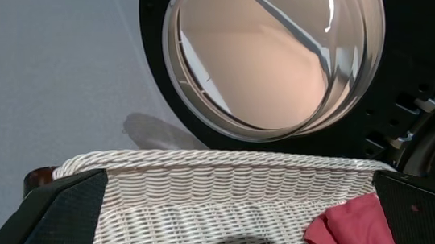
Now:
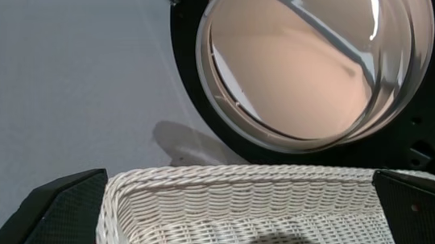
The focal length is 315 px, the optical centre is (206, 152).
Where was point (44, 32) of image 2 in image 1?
[11, 20]
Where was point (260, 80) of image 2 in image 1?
[226, 71]
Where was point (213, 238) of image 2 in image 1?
[174, 223]
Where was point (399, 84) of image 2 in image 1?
[354, 77]
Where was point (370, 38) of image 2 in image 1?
[326, 30]
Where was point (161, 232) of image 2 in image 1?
[122, 215]
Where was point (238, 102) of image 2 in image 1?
[203, 90]
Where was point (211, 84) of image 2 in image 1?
[178, 74]
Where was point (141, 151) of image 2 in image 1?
[111, 143]
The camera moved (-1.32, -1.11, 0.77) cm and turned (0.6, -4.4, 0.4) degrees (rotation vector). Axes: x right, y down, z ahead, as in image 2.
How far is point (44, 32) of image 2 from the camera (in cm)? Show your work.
Match in image 1: (11, 20)
Lens distortion: too large to triangulate
Depth ≈ 110.1 cm
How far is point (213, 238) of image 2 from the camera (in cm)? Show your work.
Match in image 1: (174, 223)
Lens distortion: small
Without the rotation = (174, 223) rotated by (-0.6, 4.4, -0.4) degrees = (199, 226)
Shift in x = 199 - 213 = -14 px
Pixels from centre = 199 - 206 = -7 px
Depth = (focal length * move right - pixels from centre * move ahead) / shift = (315 * (-1.32) - (-7) * 0.77) / (-14) = (-415.8 - (-5.39)) / (-14) = -410.41 / (-14) = 29.3 cm
